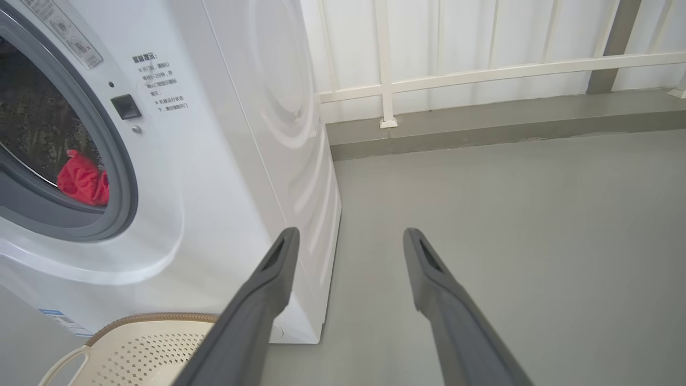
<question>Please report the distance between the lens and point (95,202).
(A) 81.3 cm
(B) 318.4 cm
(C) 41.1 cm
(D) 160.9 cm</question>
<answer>C</answer>
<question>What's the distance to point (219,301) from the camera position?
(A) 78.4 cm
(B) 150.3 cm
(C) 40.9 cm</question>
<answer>C</answer>
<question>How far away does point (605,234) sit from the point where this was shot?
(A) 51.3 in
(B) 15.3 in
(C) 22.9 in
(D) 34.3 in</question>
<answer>C</answer>
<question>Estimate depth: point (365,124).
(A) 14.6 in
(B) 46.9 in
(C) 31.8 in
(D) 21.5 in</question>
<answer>B</answer>
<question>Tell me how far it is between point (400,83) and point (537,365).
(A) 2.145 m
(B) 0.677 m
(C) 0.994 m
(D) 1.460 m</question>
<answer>C</answer>
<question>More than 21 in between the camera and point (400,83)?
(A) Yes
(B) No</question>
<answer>A</answer>
